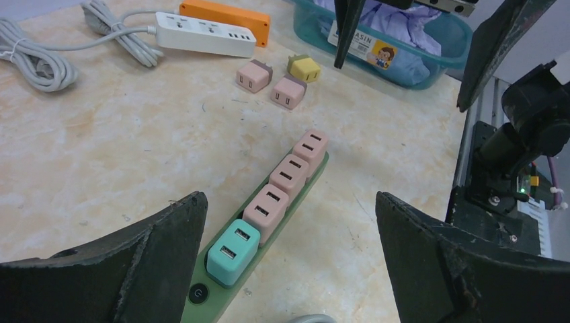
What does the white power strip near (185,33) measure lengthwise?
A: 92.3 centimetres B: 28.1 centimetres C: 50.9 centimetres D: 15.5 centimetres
D

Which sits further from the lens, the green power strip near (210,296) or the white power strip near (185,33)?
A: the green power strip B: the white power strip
B

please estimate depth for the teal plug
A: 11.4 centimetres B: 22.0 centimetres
B

